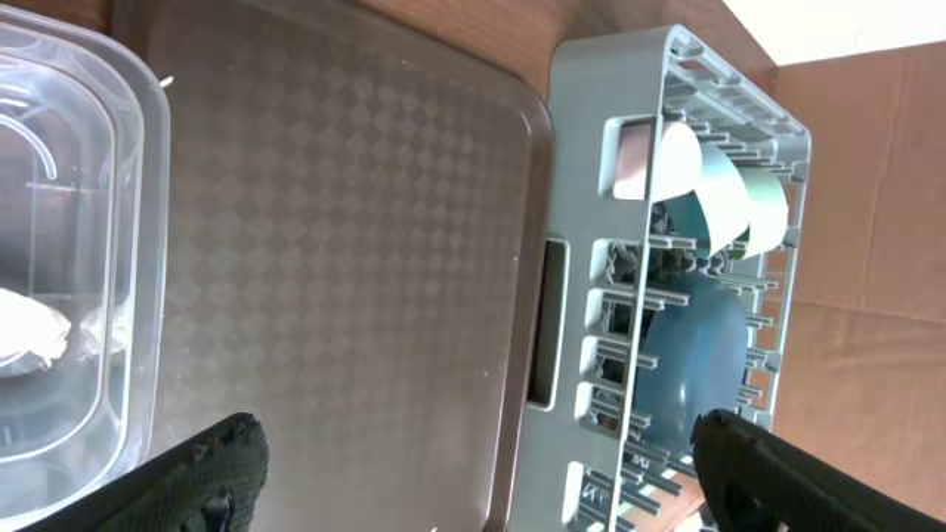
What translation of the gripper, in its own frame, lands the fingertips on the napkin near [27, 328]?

left by 17.1 cm, then down by 2.9 cm, then forward by 8.2 cm

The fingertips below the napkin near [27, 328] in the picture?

yes

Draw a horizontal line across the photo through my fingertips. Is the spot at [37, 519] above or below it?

below

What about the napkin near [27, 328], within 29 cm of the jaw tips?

yes

